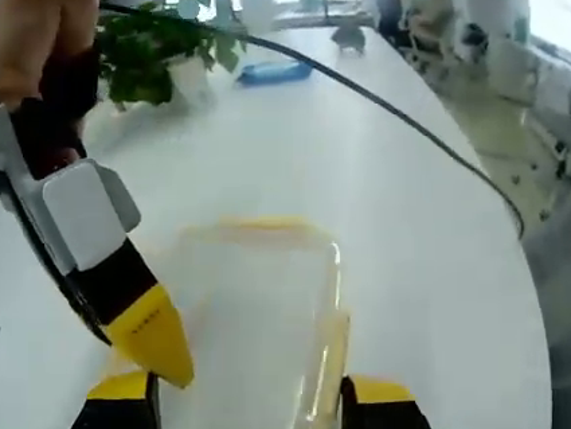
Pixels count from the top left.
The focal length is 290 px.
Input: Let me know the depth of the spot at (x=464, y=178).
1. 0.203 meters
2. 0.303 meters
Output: 2. 0.303 meters
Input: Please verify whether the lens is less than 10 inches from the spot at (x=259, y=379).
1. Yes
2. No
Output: 1. Yes
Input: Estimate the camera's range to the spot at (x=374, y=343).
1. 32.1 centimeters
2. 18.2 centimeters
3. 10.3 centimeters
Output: 2. 18.2 centimeters
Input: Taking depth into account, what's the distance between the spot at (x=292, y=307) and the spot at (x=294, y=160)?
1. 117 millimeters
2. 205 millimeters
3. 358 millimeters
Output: 2. 205 millimeters
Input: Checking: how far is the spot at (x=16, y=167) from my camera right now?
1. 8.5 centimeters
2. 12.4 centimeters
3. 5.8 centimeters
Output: 3. 5.8 centimeters
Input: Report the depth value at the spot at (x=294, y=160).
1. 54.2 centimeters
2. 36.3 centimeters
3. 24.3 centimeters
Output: 2. 36.3 centimeters
